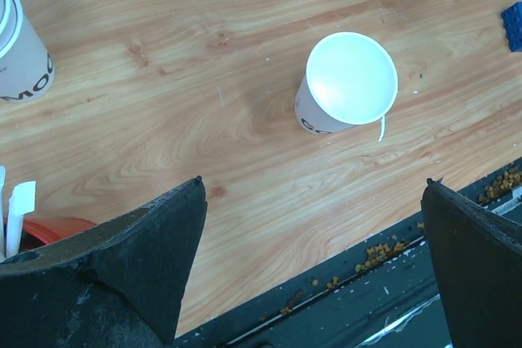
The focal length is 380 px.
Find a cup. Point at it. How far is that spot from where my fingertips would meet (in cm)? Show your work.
Where the fingertips would meet: pixel (313, 186), depth ≈ 14.9 cm
Cup: pixel (344, 97), depth ≈ 34.0 cm
Ahead = object depth − fingertip depth = 34.0 − 14.9 = 19.1 cm
Right of the fingertips ≈ 2.6 cm
Down from the fingertips ≈ -5.8 cm
Straight-line distance = √(ahead² + right² + down²) = √(19.1² + 2.6² + (-5.8)²) = 20.1 cm
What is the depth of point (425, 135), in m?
0.48
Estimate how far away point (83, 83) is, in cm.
37.7
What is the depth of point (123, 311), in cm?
8.4
